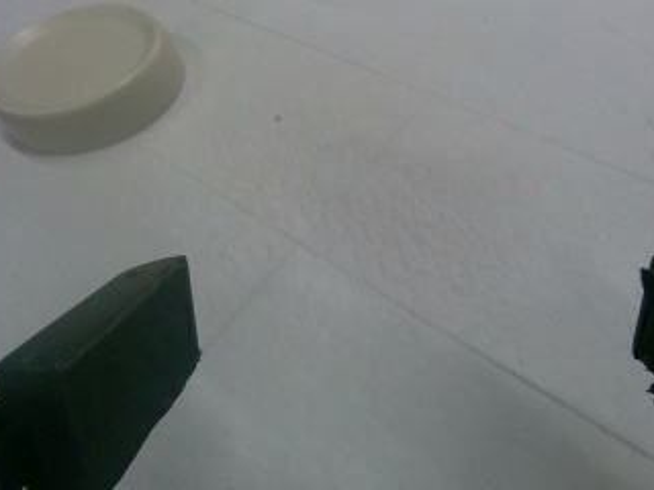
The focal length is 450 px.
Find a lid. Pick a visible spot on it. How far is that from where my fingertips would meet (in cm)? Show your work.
Where the fingertips would meet: at (408, 278), depth ≈ 11.2 cm
Lid: at (84, 74), depth ≈ 19.3 cm
Forward = object depth − fingertip depth = 19.3 − 11.2 = 8.1 cm
Right of the fingertips ≈ -13.5 cm
Down from the fingertips ≈ -8.3 cm
Total distance = √(forward² + right² + down²) = √(8.1² + (-13.5)² + (-8.3)²) = 17.8 cm
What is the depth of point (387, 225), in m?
0.165
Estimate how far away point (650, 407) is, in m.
0.128
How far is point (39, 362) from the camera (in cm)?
5.6
